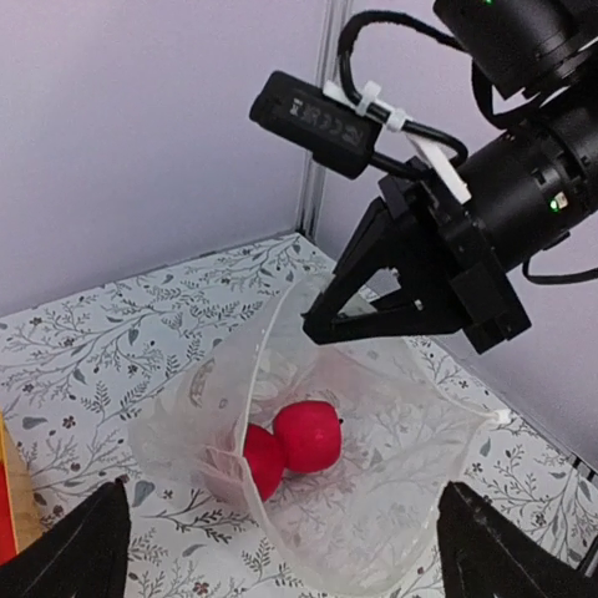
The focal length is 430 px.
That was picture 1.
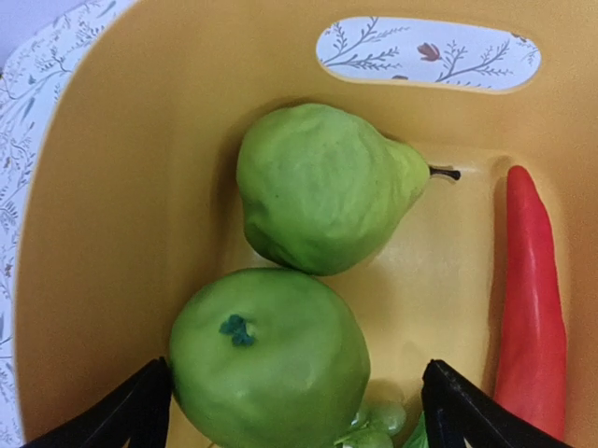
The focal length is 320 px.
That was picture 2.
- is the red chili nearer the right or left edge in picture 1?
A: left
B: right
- A
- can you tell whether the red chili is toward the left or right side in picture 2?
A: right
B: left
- A
